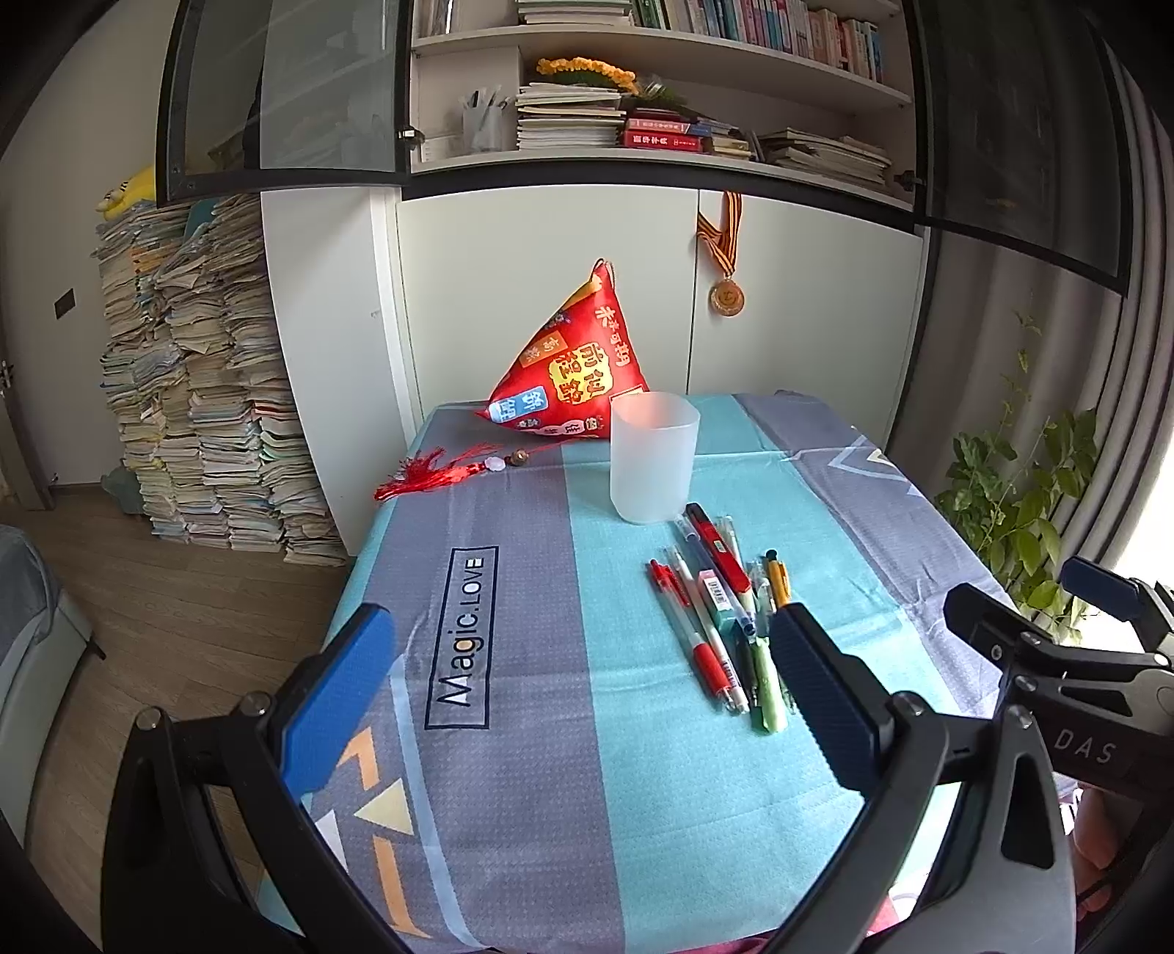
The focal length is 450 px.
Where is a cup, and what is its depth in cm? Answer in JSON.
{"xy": [670, 448], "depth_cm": 34.5}
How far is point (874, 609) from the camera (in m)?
0.289
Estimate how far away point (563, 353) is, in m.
0.436
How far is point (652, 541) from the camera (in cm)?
36.9
